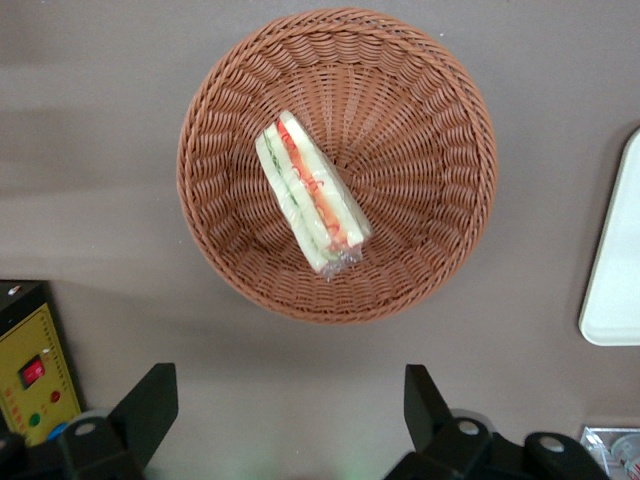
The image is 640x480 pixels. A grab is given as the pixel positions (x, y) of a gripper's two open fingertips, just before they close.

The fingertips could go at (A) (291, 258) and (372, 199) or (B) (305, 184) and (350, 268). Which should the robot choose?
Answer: A

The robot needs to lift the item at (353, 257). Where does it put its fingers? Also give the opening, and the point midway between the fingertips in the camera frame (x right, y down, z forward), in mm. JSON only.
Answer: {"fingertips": [[280, 235], [378, 221]], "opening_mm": 81, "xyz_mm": [5, -14, 320]}

